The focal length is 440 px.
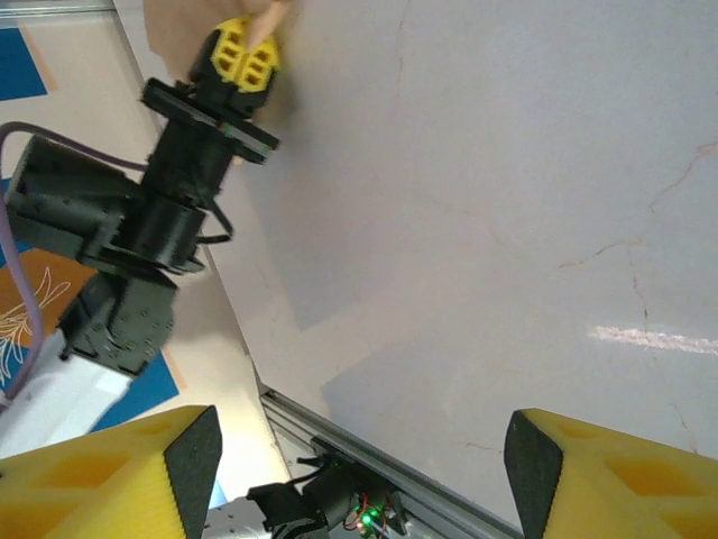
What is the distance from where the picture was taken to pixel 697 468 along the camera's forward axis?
6.6cm

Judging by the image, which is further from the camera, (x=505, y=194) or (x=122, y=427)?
(x=505, y=194)

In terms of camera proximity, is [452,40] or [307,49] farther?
[307,49]

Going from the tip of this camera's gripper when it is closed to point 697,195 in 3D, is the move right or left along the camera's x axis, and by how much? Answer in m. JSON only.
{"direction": "right", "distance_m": 0.130}

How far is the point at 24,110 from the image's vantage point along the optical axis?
0.65m

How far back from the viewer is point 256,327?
69.4 centimetres

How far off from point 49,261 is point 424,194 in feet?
2.09

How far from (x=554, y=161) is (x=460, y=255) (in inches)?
3.50

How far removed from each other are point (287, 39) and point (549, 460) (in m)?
0.35

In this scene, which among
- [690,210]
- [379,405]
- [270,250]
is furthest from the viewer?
[270,250]

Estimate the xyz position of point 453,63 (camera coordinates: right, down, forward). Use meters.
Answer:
(0.052, -0.110, 0.233)

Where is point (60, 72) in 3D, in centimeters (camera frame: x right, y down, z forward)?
(-46.0, -30.5, 67.6)

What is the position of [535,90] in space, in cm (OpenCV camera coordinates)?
(8.3, -8.3, 20.3)

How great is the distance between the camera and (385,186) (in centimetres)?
31.6

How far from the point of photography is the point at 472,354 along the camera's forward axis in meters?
0.31

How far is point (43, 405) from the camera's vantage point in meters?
0.29

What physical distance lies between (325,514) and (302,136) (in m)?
0.42

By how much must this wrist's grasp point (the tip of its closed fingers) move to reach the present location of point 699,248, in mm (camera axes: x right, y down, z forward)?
(135, -42, 80)

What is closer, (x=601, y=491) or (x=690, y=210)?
(x=601, y=491)

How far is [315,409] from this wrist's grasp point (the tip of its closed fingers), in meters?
0.55

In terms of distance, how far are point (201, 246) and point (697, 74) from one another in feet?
2.50

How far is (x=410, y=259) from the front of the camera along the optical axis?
324 mm

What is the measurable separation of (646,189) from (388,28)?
169 mm

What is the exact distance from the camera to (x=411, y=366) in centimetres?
37.7

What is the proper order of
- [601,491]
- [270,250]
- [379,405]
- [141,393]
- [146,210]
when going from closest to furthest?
[601,491]
[146,210]
[379,405]
[270,250]
[141,393]

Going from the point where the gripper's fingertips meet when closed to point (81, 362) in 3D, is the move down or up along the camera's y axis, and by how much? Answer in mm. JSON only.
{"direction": "down", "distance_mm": 30}

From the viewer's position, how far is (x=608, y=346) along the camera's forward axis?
22.2 centimetres
